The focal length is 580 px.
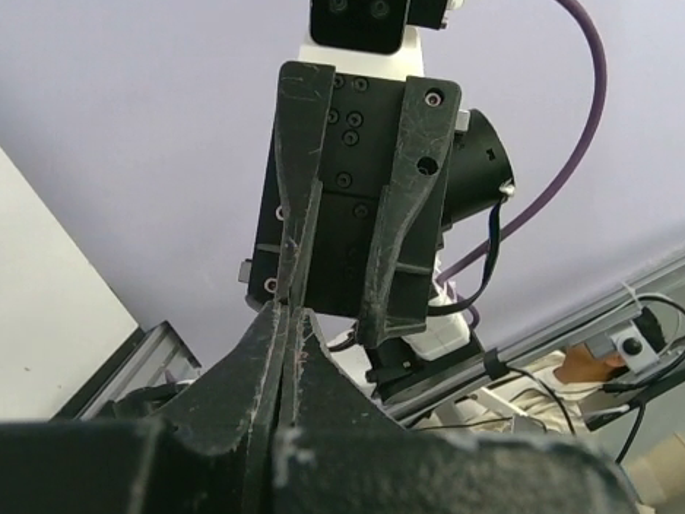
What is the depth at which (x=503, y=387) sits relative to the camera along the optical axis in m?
0.83

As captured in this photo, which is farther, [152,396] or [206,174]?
[206,174]

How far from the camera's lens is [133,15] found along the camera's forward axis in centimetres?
73.4

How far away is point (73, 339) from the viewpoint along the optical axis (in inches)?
27.04

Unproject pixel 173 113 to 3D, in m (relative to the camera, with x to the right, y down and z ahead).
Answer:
(-0.232, -0.197, 0.770)

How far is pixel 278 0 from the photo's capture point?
2.345 feet

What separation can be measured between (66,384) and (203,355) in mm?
261

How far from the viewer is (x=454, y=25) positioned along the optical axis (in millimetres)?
693

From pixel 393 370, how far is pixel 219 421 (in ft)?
1.71

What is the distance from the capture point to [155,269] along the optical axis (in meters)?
0.84

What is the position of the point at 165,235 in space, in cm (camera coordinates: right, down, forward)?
(-25.8, -3.1, 82.6)

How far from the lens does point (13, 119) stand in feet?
2.57

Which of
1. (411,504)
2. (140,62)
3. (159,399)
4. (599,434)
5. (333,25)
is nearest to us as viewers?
(411,504)

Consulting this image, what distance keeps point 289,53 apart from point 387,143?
0.55 meters

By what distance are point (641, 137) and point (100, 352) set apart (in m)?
0.72

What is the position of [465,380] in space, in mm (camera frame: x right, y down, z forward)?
(170, 172, 812)

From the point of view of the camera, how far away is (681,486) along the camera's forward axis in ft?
9.45

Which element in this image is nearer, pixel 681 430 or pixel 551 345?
pixel 551 345

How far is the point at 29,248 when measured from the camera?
698 mm

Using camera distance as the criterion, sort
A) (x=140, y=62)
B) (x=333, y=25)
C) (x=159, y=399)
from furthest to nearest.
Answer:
(x=140, y=62)
(x=159, y=399)
(x=333, y=25)

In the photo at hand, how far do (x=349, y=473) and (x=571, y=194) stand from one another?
0.77 metres

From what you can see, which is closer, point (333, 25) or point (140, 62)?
point (333, 25)

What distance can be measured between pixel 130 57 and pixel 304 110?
2.073 ft
